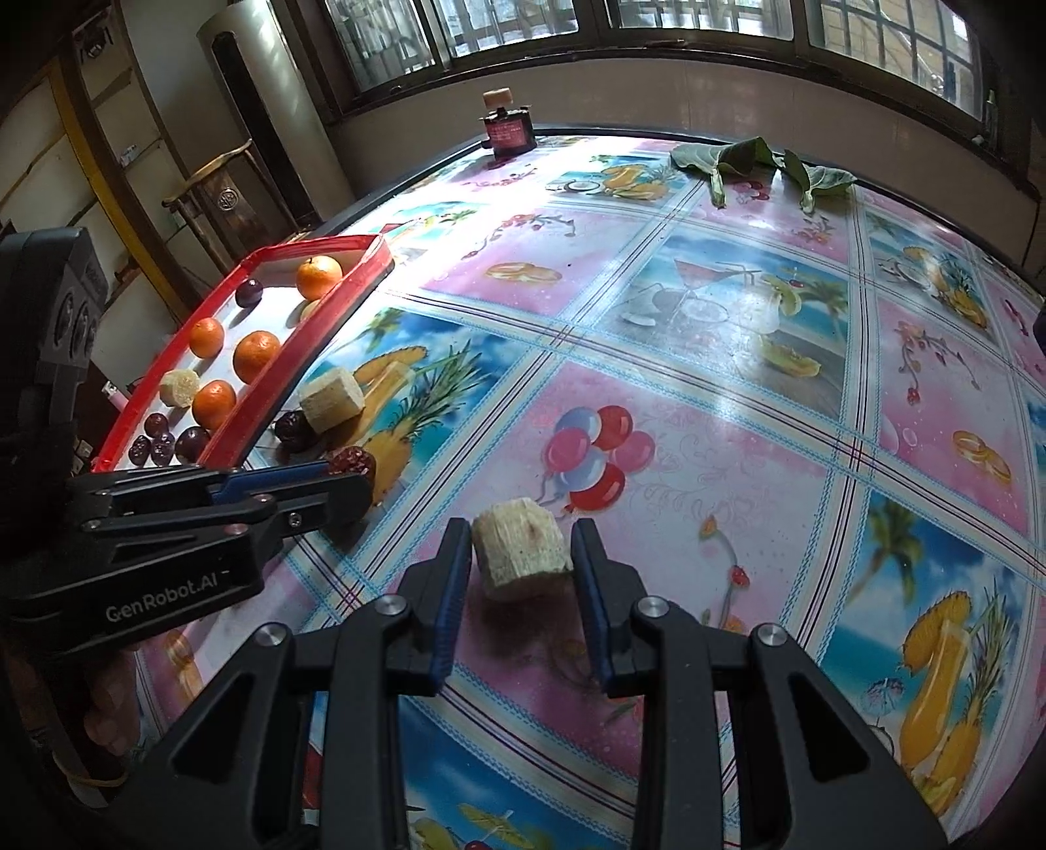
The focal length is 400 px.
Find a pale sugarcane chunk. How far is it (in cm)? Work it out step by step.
Pixel: (521, 547)
Edge pixels: (477, 558), (564, 538)
Size in pixels = √((564 − 477)² + (558 − 538)²) = 89 px
Physical size ≈ 2.6 cm
Distance from the camera = focal length × physical size ÷ size in pixels = 400 × 2.6 ÷ 89 = 11.7 cm
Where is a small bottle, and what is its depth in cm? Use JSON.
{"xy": [510, 131], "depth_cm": 39.0}
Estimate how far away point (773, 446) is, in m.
0.133
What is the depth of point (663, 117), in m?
0.814
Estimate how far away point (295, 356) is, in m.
0.217
